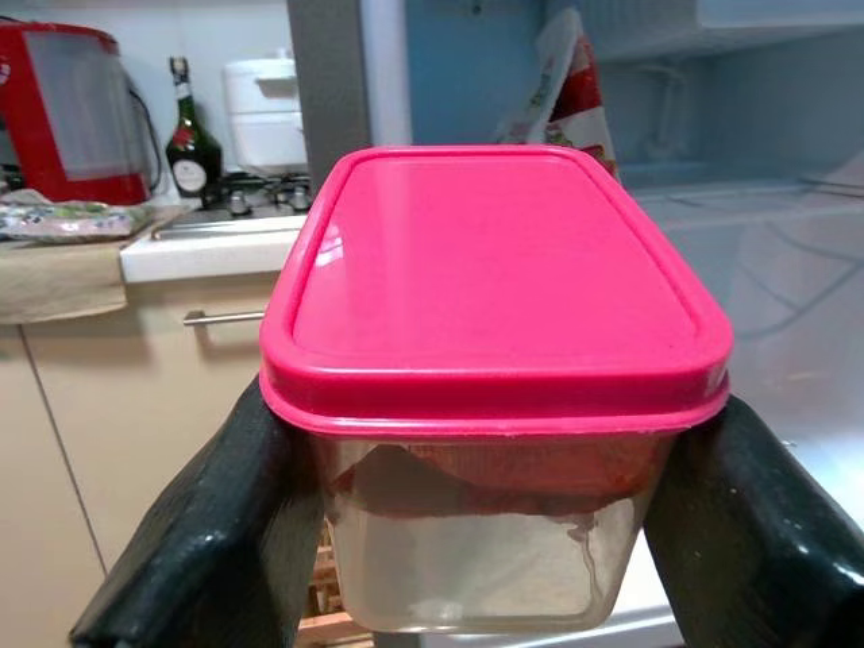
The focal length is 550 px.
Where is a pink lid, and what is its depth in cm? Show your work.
Pixel: (469, 290)
Edge pixels: (273, 296), (703, 288)
Size in pixels = sqrt((703 - 273)^2 + (296 - 288)^2) = 430 px
Actual size: about 6.1 cm
Depth = focal length * actual size / size in pixels = 550 * 6.1 / 430 = 7.8 cm
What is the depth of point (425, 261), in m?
0.090
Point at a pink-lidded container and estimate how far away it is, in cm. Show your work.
Pixel: (493, 350)
Edge pixels: (262, 388), (726, 388)
Size in pixels = 726 - 262 = 464 px
Actual size: about 5.9 cm
Depth = focal length * actual size / size in pixels = 550 * 5.9 / 464 = 7.0 cm
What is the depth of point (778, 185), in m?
0.424
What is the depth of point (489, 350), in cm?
6.6
